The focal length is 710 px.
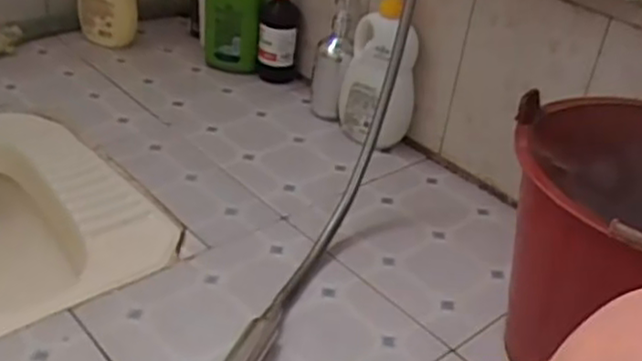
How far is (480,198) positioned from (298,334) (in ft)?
1.315

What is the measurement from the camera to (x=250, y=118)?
1.172 m

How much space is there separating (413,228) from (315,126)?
0.277 m

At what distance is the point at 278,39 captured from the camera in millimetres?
1239

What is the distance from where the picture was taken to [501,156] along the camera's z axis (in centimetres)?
104.3

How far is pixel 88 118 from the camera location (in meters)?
1.129

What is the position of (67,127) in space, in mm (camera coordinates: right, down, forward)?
(-392, -82, 1113)

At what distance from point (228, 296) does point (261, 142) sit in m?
0.341

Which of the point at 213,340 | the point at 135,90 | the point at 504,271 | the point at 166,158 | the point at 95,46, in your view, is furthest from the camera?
the point at 95,46

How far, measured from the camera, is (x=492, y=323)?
836mm

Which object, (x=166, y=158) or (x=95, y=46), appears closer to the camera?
(x=166, y=158)

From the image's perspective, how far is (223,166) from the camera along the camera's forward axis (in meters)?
1.058

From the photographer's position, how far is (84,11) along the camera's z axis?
1327mm

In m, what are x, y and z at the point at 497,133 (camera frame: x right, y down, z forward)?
(0.260, -0.069, 1.044)

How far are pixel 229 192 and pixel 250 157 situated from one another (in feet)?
0.329

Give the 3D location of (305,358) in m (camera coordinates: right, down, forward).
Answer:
(-0.016, 0.187, 0.755)

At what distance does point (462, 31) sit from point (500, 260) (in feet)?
1.073

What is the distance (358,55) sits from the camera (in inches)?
43.76

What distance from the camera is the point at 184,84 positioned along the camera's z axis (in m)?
1.240

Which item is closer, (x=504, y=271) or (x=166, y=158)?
(x=504, y=271)

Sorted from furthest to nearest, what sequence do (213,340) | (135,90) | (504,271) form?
(135,90) → (504,271) → (213,340)

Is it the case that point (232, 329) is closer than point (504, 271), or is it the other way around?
point (232, 329)

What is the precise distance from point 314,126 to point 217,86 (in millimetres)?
200
